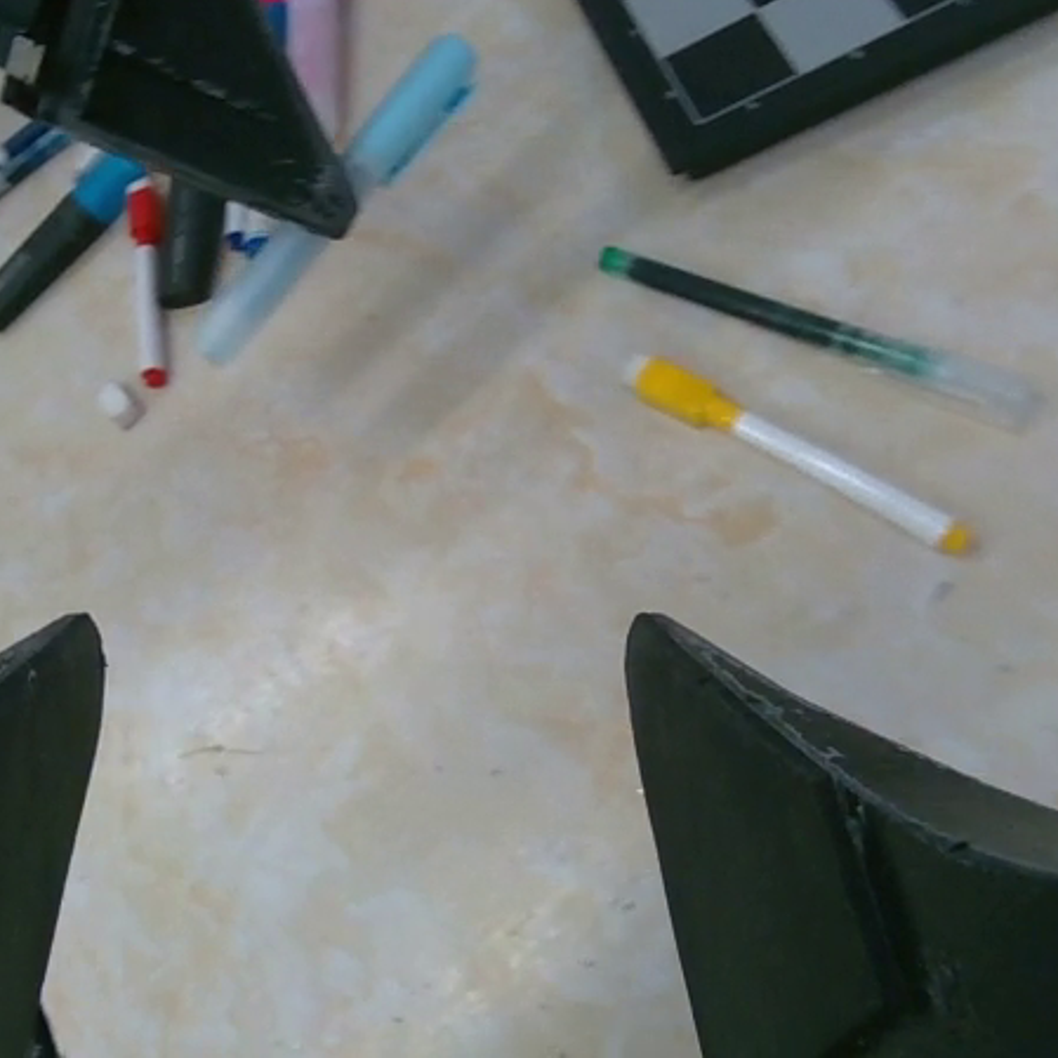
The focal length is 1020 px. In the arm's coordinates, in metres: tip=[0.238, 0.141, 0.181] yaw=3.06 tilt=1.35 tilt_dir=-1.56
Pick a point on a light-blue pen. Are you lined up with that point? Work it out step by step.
Light-blue pen: pixel (430, 93)
Where the gripper would land, going straight down: (591, 824)
Offset right in the picture ~ -0.008 m
Offset up in the picture ~ 0.184 m
Picture right, in the arm's axes = (cos(yaw), sin(yaw)) = (cos(3.06), sin(3.06)) = (-0.997, 0.082)
Picture up, in the arm's axes = (-sin(yaw), cos(yaw)) = (-0.082, -0.997)
Move = offset right * picture right + offset up * picture up = -0.008 * (-0.997, 0.082) + 0.184 * (-0.082, -0.997) = (-0.007, -0.184) m
New position = tip + move = (0.238, 0.141) + (-0.007, -0.184) = (0.231, -0.043) m
Distance to move = sqrt((-0.007)**2 + (-0.184)**2) = 0.184 m
Lined up (within 0.02 m)? 0.184 >= 0.02, so no
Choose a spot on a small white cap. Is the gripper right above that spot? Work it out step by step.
Small white cap: pixel (116, 404)
Where the gripper would land, going straight down: (591, 824)
Offset right in the picture ~ -0.180 m
Offset up in the picture ~ 0.178 m
Picture right, in the arm's axes = (cos(yaw), sin(yaw)) = (cos(3.06), sin(3.06)) = (-0.997, 0.082)
Picture up, in the arm's axes = (-sin(yaw), cos(yaw)) = (-0.082, -0.997)
Move = offset right * picture right + offset up * picture up = -0.180 * (-0.997, 0.082) + 0.178 * (-0.082, -0.997) = (0.165, -0.192) m
New position = tip + move = (0.238, 0.141) + (0.165, -0.192) = (0.403, -0.051) m
Distance to move = sqrt(0.165**2 + (-0.192)**2) = 0.253 m
Lined up (within 0.02 m)? 0.253 >= 0.02, so no
